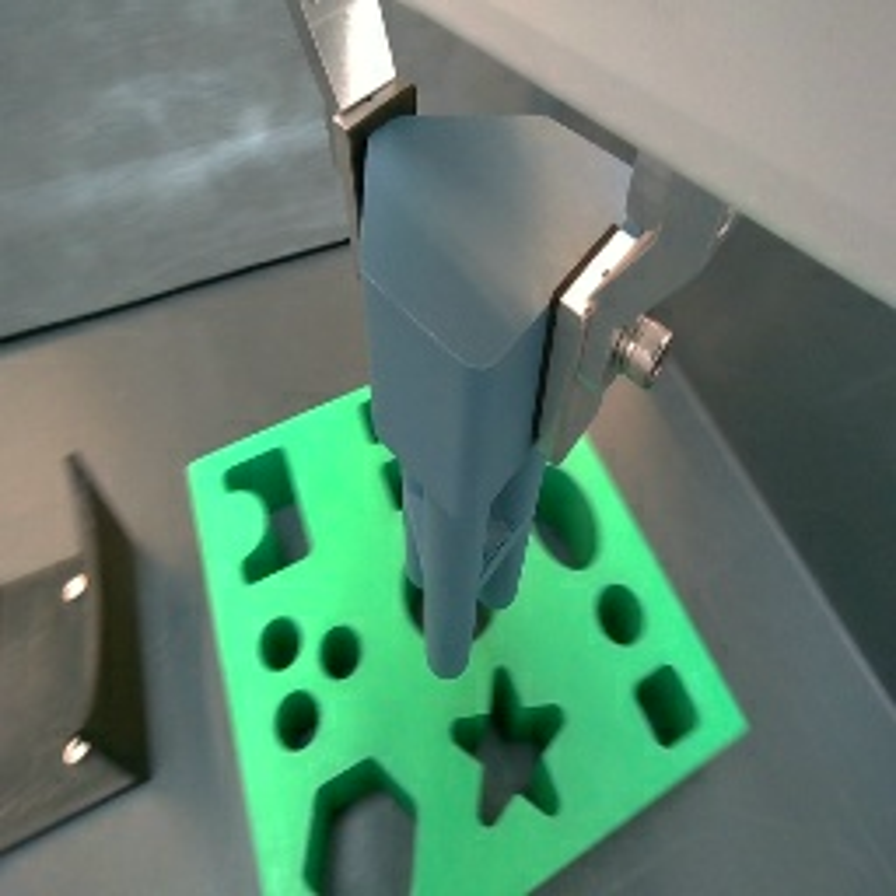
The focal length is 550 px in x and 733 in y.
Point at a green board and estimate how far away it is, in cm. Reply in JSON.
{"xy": [596, 663], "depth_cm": 27.9}
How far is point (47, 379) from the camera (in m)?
0.41
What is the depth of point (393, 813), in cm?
28.9
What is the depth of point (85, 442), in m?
0.39
